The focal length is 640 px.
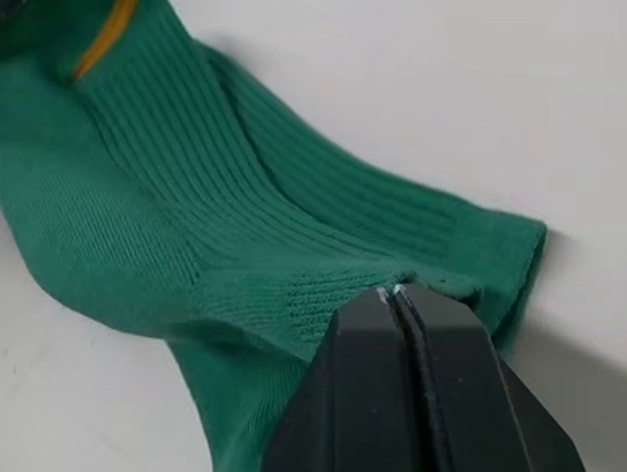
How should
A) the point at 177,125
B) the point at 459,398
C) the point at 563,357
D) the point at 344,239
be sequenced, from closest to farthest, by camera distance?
the point at 459,398 < the point at 563,357 < the point at 344,239 < the point at 177,125

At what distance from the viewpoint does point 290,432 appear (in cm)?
6.5

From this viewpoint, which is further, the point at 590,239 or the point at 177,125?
the point at 177,125

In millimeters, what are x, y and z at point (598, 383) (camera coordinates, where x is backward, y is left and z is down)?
(-127, -59, 30)

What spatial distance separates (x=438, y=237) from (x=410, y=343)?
0.082m

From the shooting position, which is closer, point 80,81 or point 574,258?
point 574,258

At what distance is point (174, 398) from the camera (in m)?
0.178

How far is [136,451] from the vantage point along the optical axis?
0.582ft

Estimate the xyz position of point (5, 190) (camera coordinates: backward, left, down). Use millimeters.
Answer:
(-203, 97, -14)

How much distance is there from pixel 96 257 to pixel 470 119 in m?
0.109

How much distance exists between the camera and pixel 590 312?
0.133m

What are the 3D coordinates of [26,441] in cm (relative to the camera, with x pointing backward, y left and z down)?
(-20.1, 9.0, 6.5)

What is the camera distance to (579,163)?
5.81 inches

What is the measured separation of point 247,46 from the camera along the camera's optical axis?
223mm

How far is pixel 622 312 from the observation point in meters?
0.130

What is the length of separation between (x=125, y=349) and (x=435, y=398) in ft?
0.486

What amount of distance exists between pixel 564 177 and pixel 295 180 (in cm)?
7.3

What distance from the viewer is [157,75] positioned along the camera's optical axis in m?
0.208

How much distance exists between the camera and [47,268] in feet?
0.607

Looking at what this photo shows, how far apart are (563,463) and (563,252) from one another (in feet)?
0.283

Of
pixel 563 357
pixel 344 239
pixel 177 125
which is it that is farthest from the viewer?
pixel 177 125

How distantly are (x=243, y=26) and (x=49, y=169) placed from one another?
0.275 feet
